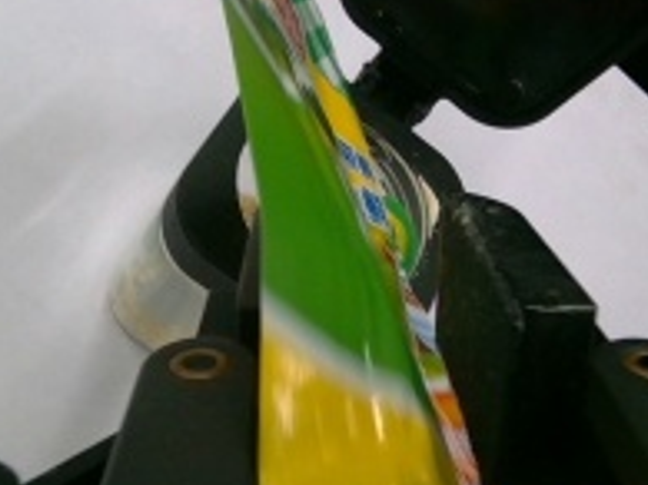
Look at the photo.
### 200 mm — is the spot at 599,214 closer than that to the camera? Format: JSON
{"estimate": false}

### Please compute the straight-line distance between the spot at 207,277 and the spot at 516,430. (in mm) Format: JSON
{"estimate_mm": 109}

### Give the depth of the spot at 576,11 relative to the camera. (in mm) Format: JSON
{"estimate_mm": 183}

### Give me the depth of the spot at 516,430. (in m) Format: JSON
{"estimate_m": 0.080}

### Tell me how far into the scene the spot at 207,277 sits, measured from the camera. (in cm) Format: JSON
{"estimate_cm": 17.6}

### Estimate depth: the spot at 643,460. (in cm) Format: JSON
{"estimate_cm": 6.2}

